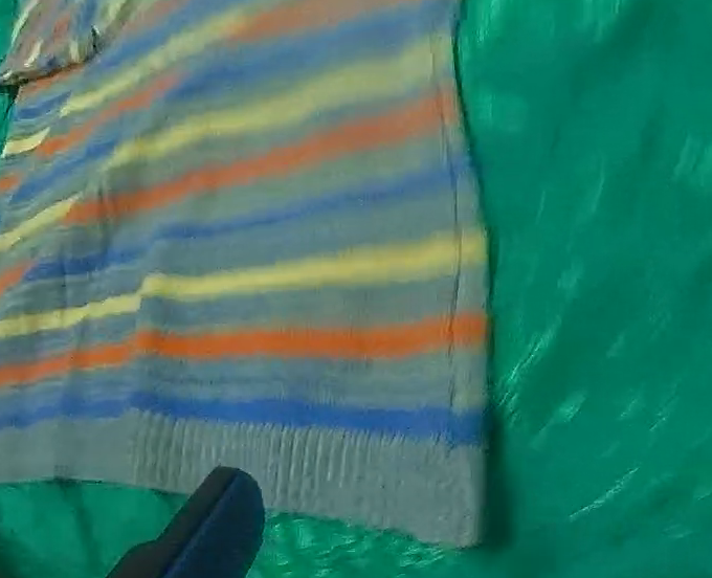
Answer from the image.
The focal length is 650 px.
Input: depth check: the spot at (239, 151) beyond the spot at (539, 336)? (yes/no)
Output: Yes.
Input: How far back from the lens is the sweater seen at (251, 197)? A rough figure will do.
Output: 26 cm.
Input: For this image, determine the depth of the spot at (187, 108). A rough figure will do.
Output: 31 cm.
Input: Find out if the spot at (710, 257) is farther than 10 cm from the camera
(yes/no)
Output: Yes.
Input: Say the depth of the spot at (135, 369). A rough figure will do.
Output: 27 cm.
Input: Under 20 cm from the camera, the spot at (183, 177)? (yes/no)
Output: No.
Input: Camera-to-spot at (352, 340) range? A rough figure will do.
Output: 21 cm.
